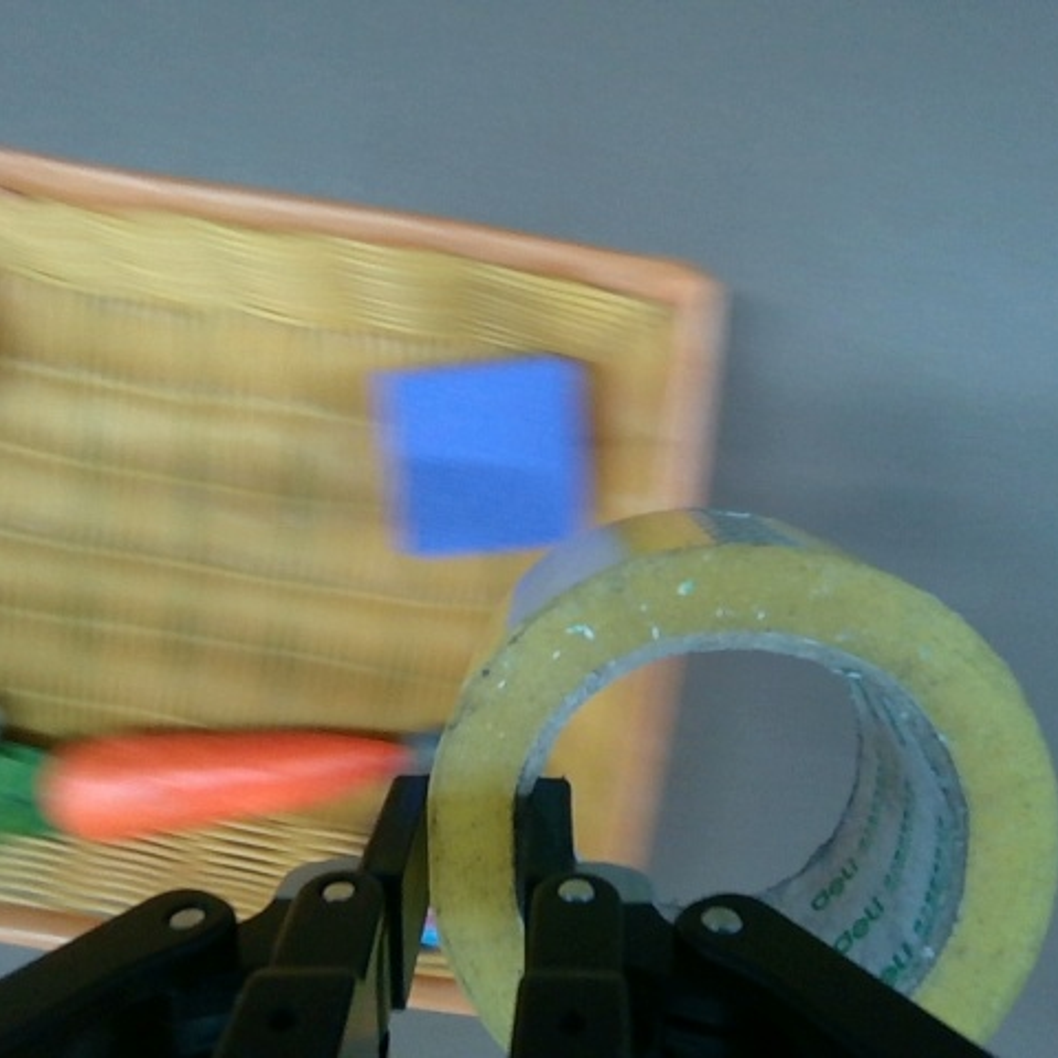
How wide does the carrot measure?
3 centimeters

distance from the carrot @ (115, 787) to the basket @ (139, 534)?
About 10 centimeters apart.

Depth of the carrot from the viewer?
34 centimeters or so.

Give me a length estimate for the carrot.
Best guess, 15 centimeters.

